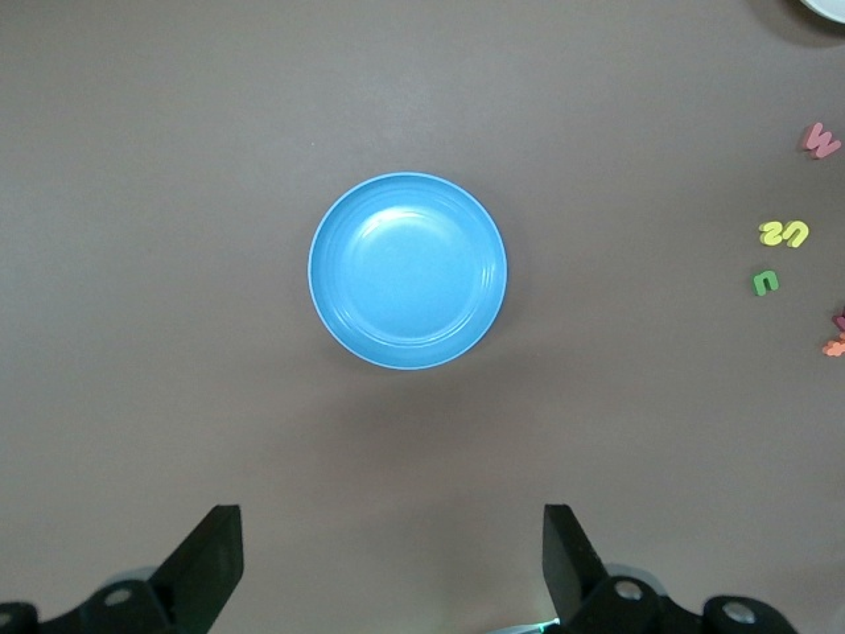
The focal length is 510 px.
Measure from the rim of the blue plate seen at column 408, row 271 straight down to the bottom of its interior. 17 millimeters
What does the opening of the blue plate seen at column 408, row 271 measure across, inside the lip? 185 millimeters
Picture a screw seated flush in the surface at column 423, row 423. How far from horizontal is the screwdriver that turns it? 90 deg
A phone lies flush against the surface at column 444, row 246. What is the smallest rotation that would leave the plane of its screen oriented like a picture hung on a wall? 88 deg
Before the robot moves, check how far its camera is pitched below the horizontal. 78 deg
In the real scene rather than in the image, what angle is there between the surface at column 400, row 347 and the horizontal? 24 deg
